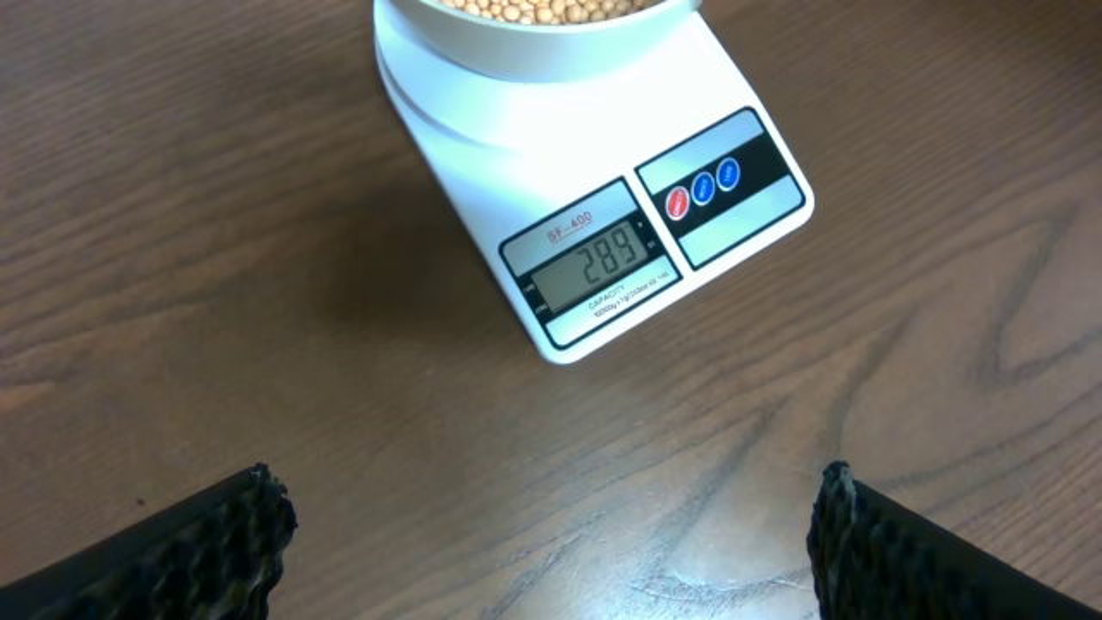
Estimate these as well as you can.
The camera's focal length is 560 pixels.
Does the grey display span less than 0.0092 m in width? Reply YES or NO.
NO

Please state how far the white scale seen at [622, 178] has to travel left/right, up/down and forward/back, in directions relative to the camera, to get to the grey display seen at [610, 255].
left: 0.006 m, then down: 0.036 m, then back: 0.003 m

